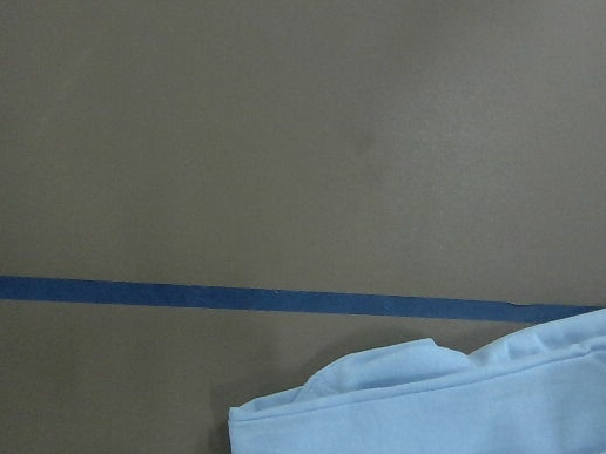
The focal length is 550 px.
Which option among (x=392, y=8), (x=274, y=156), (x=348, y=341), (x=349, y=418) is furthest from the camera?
(x=392, y=8)

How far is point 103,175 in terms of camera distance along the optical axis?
25.9 centimetres

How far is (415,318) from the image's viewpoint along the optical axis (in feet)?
0.863

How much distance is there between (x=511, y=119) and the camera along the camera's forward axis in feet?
1.023

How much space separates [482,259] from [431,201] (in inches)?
1.57

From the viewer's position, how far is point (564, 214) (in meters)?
0.300

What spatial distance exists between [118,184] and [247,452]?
0.134m

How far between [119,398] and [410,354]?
0.416 feet

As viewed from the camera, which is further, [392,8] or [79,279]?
[392,8]

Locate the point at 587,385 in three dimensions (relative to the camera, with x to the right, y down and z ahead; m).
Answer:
(0.136, 0.076, 0.257)

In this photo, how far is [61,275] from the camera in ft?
0.797

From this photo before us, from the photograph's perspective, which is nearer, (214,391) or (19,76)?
(214,391)

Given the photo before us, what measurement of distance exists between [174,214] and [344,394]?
114mm

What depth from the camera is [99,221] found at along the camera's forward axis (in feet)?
0.829

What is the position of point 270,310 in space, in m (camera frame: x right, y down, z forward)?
(-0.015, 0.038, 0.252)

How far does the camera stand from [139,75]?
0.911 ft

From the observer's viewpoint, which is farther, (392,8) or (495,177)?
(392,8)

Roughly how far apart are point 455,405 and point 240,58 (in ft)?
0.664

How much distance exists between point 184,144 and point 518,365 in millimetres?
191

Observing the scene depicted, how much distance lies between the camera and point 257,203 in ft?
0.878

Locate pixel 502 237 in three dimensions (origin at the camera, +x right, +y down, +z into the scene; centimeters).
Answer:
(10.6, 0.6, 28.7)

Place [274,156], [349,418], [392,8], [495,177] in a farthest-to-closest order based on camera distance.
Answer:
[392,8]
[495,177]
[274,156]
[349,418]

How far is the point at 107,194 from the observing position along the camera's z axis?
0.257 metres
